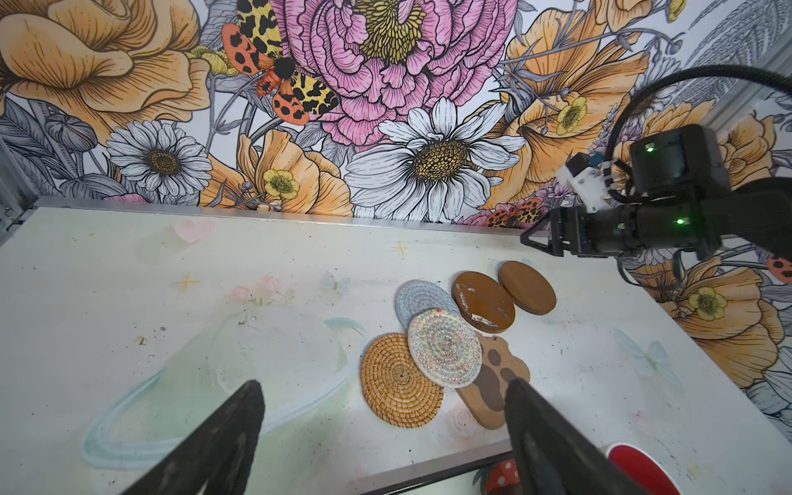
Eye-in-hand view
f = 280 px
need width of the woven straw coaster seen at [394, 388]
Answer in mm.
75 millimetres.
